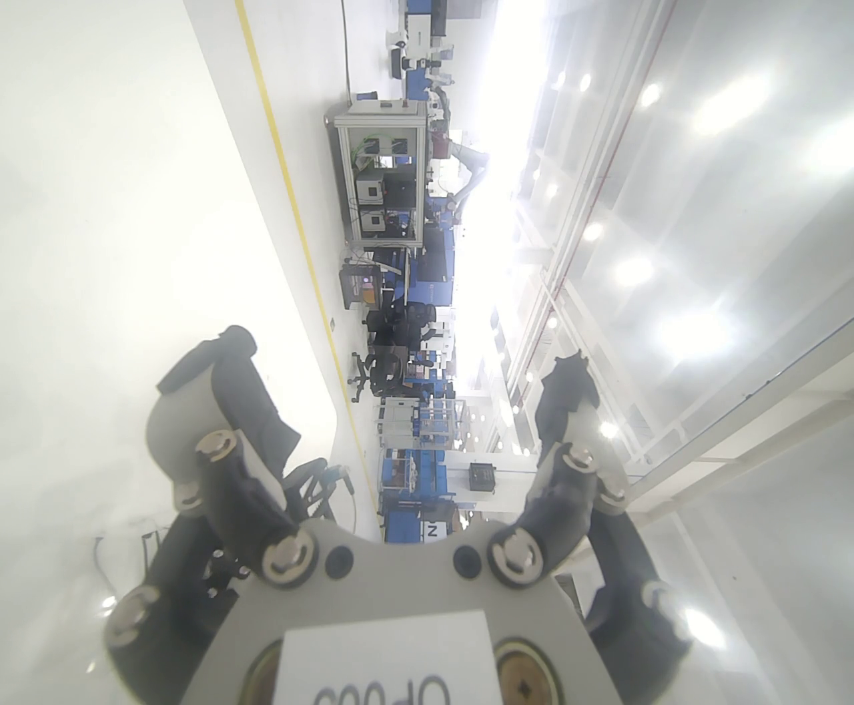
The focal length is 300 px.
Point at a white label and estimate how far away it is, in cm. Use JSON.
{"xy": [407, 659], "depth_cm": 5.4}
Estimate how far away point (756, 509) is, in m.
3.553
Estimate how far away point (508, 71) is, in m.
5.395
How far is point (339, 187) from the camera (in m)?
2.996
